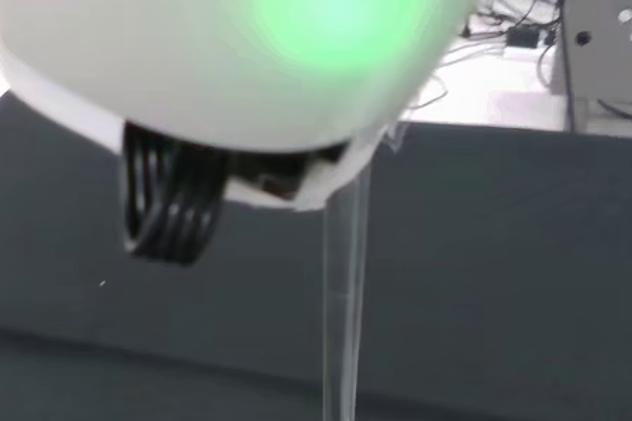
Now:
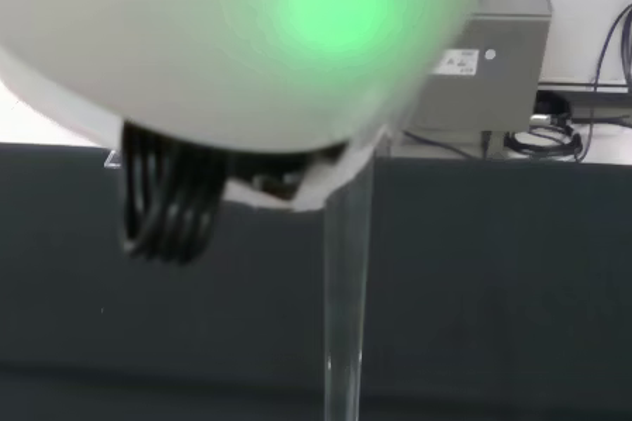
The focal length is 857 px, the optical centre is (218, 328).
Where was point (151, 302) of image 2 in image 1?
[403, 307]
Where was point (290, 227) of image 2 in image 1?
[566, 225]
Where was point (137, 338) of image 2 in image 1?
[390, 352]
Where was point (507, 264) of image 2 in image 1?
out of view
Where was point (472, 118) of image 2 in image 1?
out of view
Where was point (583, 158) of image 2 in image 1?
out of view
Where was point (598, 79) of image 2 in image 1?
out of view
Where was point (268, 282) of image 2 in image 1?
[546, 294]
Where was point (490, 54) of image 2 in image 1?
out of view
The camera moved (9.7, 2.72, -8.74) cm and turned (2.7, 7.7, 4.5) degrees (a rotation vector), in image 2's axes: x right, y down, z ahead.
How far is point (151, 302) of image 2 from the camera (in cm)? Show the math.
In image 1: (403, 307)
Lens distortion: small
Without the rotation = (403, 307) rotated by (-2.7, -7.7, -4.5) degrees = (285, 338)
Parallax in x = 285 - 151 = 134 px
Pixels from centre = 285 - 218 = 67 px
Depth = (focal length × move right - pixels from centre × move ahead) / parallax = (857 × 9.7 - 67 × (-8.74)) / 134 = (8312.9 - (-585.58)) / 134 = 8898.48 / 134 = 66.4 cm
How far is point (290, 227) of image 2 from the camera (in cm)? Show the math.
In image 1: (566, 225)
Lens distortion: small
Without the rotation = (566, 225) rotated by (-2.7, -7.7, -4.5) degrees = (430, 248)
Parallax in x = 430 - 290 = 140 px
Pixels from centre = 430 - 218 = 212 px
Depth = (focal length × move right - pixels from centre × move ahead) / parallax = (857 × 9.7 - 212 × (-8.74)) / 140 = (8312.9 - (-1852.88)) / 140 = 10165.78 / 140 = 72.6 cm
